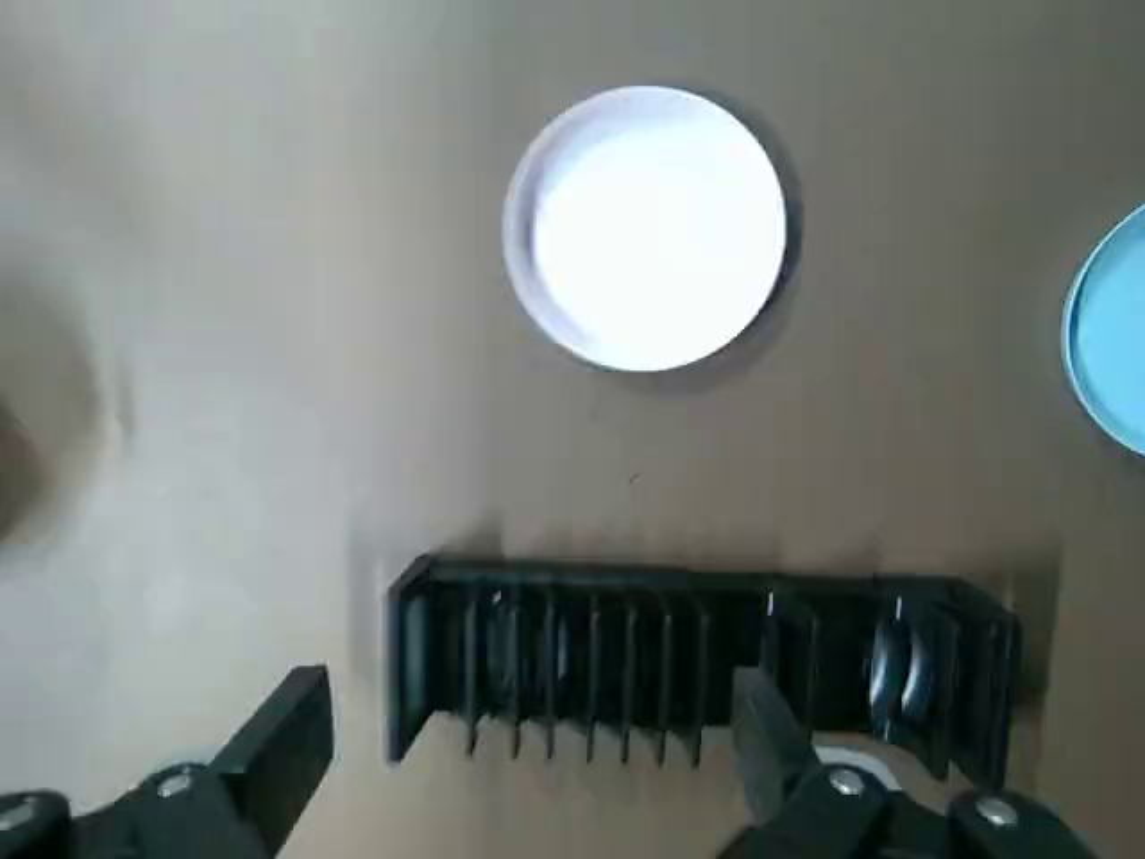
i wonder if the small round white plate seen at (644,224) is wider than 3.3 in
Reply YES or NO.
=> YES
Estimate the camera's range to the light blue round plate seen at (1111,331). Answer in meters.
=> Around 0.474 m
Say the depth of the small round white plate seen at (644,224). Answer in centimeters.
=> Around 48.2 cm
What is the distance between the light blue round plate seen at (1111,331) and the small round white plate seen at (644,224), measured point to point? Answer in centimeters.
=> Around 33.1 cm
